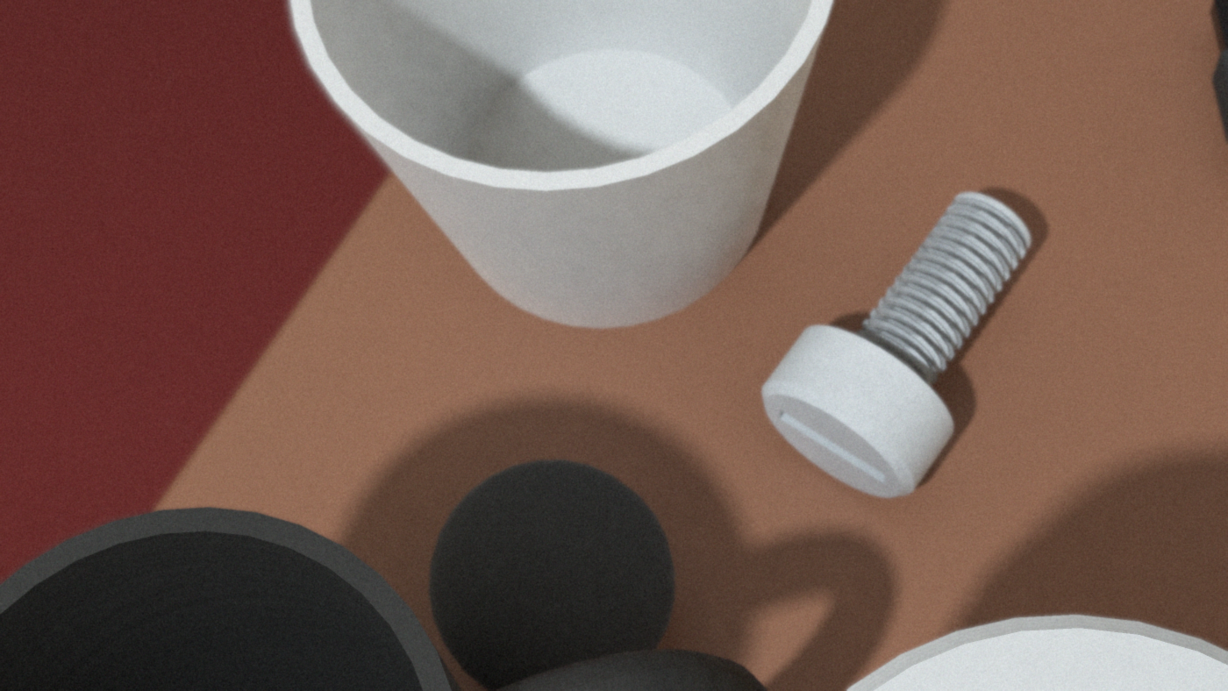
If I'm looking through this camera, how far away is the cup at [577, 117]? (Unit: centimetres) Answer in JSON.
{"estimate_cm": 38.0}
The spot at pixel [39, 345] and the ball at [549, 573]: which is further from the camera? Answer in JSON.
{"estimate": "spot at pixel [39, 345]"}
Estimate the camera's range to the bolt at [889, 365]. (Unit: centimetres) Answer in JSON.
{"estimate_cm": 32.6}
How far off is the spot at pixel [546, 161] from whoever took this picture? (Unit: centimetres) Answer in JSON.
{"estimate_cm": 37.7}
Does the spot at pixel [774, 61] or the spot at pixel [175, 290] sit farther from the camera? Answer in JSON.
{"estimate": "spot at pixel [175, 290]"}
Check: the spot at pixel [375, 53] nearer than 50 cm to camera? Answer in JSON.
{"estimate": true}
